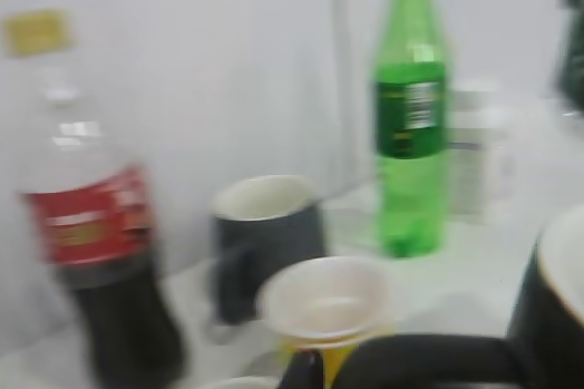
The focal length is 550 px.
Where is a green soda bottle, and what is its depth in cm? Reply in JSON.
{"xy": [410, 69], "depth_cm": 41.7}
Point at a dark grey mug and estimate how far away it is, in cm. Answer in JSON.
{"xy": [284, 233], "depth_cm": 40.0}
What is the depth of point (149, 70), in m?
0.435
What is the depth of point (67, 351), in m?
0.418
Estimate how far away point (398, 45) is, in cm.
41.8
